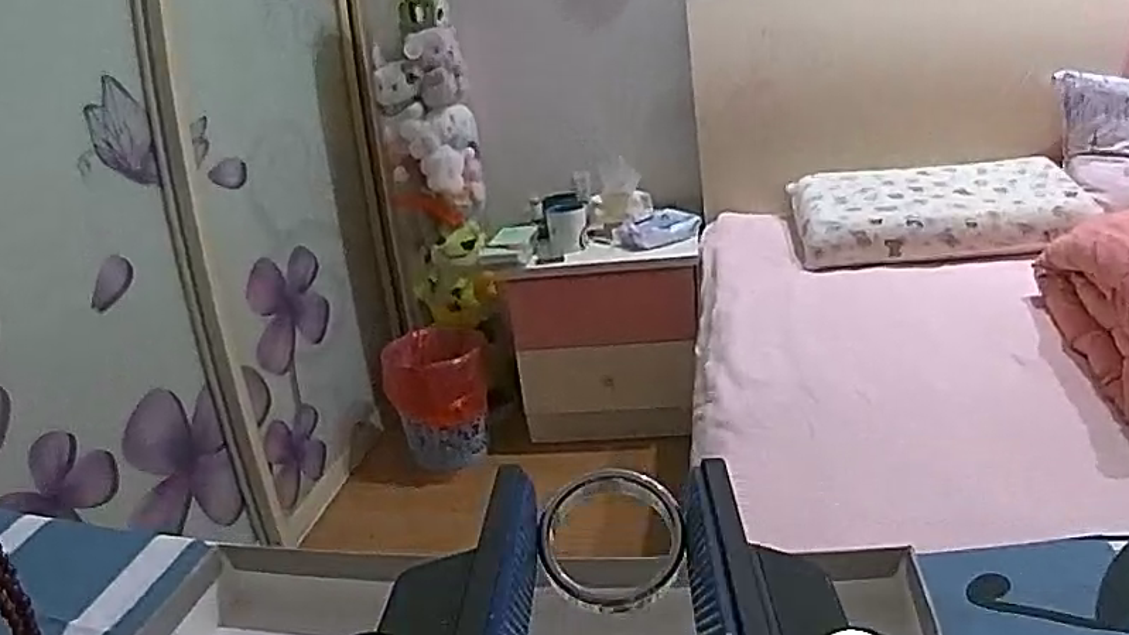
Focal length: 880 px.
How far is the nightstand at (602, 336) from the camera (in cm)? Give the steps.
Real size ≈ 46.1 cm
Edge pixels: (597, 245), (608, 438)
Size in the image = √((608 − 597)² + (438 − 245)²) = 193 px
Distance = focal length × real size / size in the image = 880 × 46.1 / 193 = 210.2 cm
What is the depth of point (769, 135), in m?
2.08
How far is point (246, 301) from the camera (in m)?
1.66
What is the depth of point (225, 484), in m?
1.55
